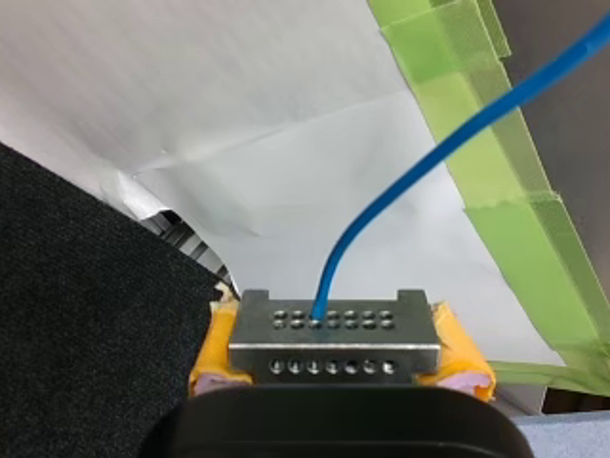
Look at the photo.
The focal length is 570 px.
From the viewpoint of this photo, the surface at (517, 245) is 27 cm away.
From the viewpoint of this photo, the surface at (481, 23) is 20 cm away.
From the viewpoint of this photo, the surface at (63, 397) is 41 cm away.
From the viewpoint of this photo, the surface at (191, 73) is 32 cm away.
From the viewpoint of this photo, the surface at (351, 334) is 12 cm away.
From the viewpoint of this photo, the surface at (107, 334) is 44 cm away.
The vector from the surface at (191, 73) to the surface at (351, 334) has a length of 23 cm.
The range from the camera to the surface at (60, 315) is 43 cm.
